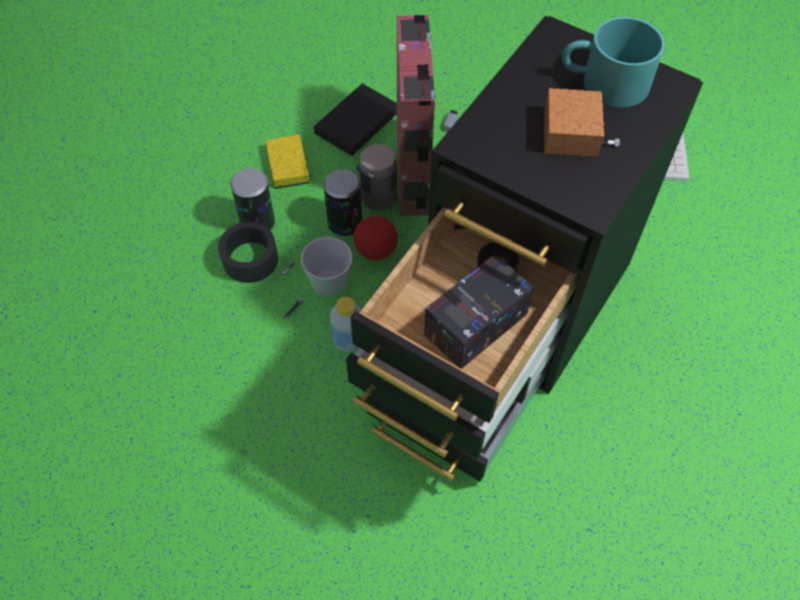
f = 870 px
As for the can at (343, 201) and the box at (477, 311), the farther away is the can.
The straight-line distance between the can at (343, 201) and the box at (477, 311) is 1.6 ft.
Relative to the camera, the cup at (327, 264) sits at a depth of 5.2 ft.
